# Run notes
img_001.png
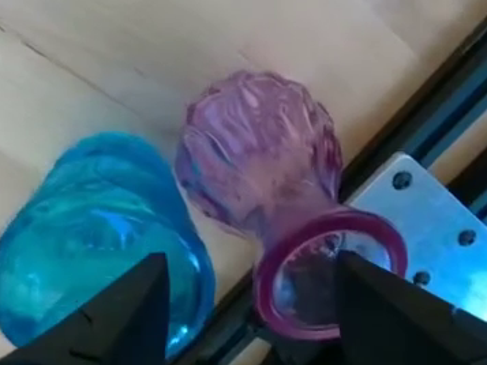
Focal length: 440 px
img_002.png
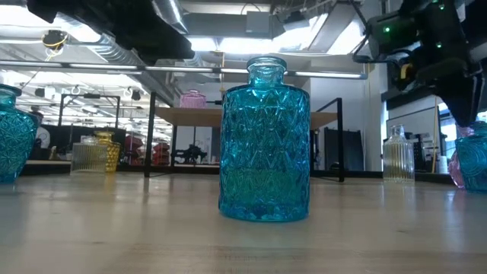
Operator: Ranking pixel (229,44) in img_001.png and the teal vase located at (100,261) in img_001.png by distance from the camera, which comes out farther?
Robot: pixel (229,44) in img_001.png
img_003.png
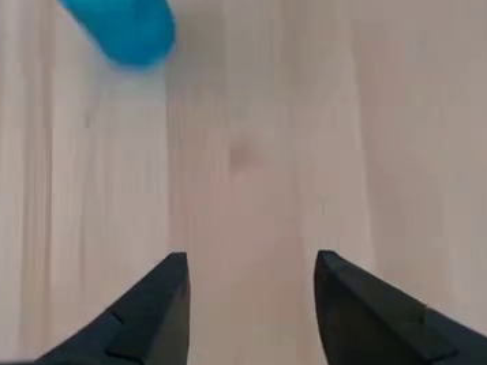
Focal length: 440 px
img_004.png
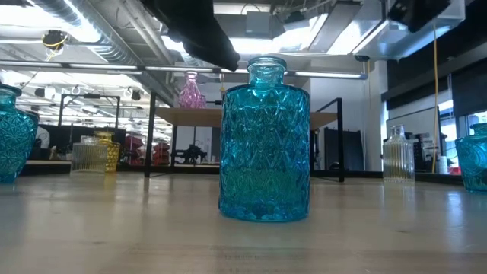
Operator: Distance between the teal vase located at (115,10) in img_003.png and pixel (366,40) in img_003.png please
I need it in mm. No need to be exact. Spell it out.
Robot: one hundred eighty-one millimetres
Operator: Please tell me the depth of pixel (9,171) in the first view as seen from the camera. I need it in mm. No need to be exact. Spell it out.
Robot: one hundred eighty-six millimetres
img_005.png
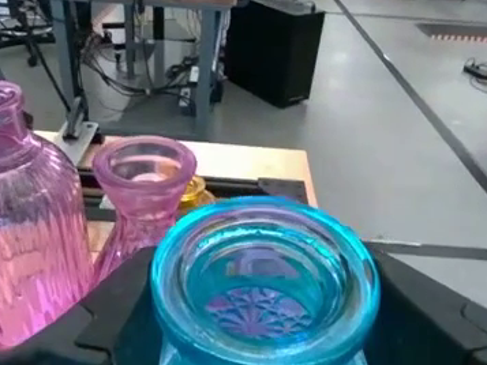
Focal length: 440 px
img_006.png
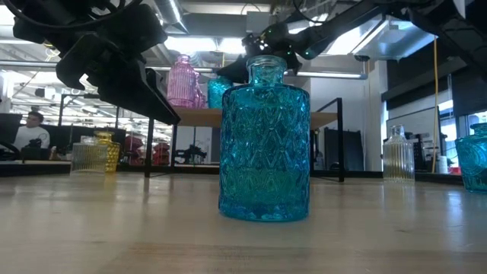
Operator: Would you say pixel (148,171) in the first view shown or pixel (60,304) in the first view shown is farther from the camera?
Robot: pixel (148,171) in the first view shown
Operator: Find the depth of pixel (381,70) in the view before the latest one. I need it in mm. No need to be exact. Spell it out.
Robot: three thousand four hundred fifty-one millimetres
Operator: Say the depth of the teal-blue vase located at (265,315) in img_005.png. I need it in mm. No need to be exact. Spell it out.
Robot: ninety-four millimetres
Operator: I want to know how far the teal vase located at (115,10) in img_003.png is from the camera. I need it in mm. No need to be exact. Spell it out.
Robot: two hundred seventy-two millimetres
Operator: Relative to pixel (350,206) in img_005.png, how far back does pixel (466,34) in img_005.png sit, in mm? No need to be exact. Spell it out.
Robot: two thousand four hundred seven millimetres
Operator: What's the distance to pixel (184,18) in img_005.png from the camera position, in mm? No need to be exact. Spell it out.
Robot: three thousand five hundred thirty-eight millimetres
